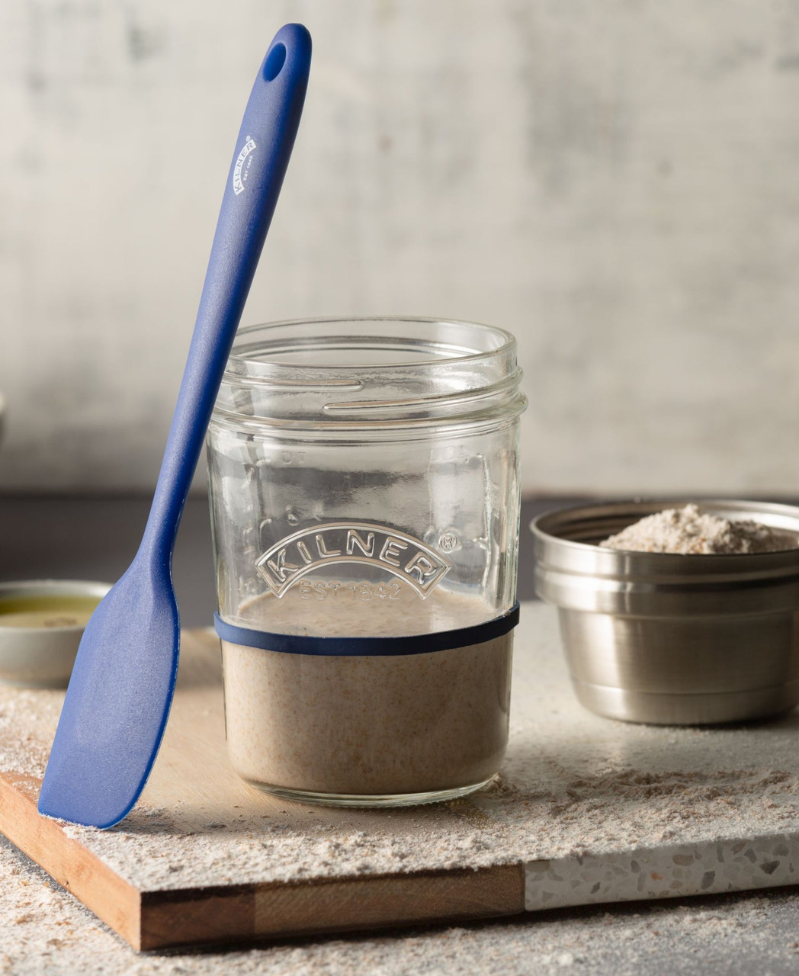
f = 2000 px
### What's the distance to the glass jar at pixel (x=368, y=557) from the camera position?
I'd say 22.9in.

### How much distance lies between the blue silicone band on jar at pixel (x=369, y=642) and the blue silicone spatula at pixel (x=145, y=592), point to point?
Just about 2.6in.

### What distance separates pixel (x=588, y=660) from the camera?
26.5in, roughly.

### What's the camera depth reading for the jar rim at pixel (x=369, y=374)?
Its depth is about 22.9in.

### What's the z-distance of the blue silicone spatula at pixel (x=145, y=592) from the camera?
It's 22.4in away.

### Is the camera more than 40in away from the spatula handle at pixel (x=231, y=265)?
no

